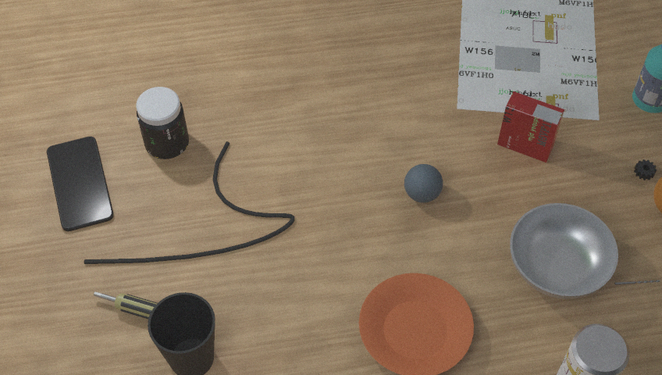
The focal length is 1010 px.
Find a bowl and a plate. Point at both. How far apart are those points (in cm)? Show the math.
Bowl: at (564, 251), depth ≈ 137.0 cm
Plate: at (416, 324), depth ≈ 131.1 cm
Difference in the image plane ≈ 22.4 cm
Depth difference = 137.0 − 131.1 = 5.9 cm
Straight-line distance = √(difference in the image plane² + depth difference²) = √(22.4² + 5.9²) = 23.2 cm
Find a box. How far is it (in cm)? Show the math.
Location: (530, 126)
Opposite edges: (503, 117), (555, 136)
Size in pixels = √((555 − 503)² + (136 − 117)²) = 55 px
Actual size ≈ 7.6 cm
Depth = focal length × actual size / size in pixels = 1010 × 7.6 / 55 = 139.6 cm
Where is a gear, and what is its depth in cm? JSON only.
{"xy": [644, 166], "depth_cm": 144.4}
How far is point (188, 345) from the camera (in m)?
1.296
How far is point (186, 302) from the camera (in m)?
1.238
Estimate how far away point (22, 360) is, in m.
1.289
